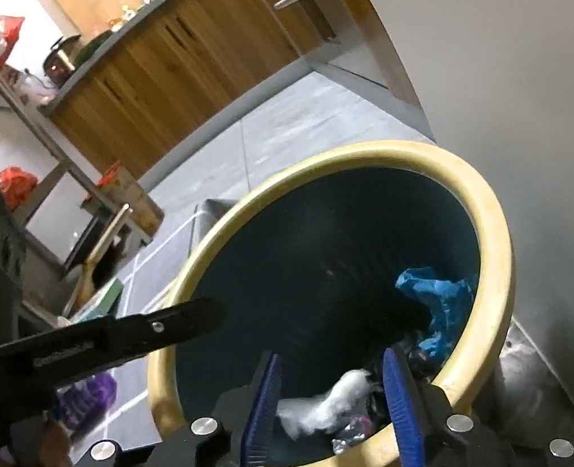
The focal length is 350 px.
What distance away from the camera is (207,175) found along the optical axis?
54.58 inches

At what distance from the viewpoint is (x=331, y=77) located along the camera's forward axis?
1327 mm

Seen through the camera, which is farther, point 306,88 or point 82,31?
point 82,31

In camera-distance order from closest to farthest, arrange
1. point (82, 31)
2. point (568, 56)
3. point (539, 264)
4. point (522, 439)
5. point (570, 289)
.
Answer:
1. point (568, 56)
2. point (570, 289)
3. point (539, 264)
4. point (522, 439)
5. point (82, 31)

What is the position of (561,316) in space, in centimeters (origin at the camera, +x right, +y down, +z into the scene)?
(22.4, 6.3, 21.5)

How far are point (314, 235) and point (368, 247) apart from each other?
0.051 meters

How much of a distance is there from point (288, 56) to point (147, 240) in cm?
111.2

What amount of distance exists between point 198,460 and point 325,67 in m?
1.413

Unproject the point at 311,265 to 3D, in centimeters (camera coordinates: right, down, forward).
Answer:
(2.4, 3.1, 33.4)

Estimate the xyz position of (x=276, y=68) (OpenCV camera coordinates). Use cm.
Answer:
(-7.2, -83.0, 162.2)

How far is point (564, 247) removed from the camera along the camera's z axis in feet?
0.562

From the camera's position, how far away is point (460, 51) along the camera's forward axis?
0.170 metres

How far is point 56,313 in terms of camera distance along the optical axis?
71.3 centimetres

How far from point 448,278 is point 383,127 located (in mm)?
651

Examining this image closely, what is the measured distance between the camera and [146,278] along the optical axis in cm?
44.3

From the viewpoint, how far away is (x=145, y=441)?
23.3 centimetres

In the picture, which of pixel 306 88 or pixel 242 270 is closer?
pixel 242 270

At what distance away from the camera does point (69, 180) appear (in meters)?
1.441

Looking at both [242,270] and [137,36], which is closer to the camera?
[242,270]

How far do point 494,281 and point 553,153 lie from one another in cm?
8.2

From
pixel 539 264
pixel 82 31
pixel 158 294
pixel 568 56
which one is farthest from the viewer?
pixel 82 31

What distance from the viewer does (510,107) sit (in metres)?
0.157

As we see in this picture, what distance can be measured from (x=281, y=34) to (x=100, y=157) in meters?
1.132
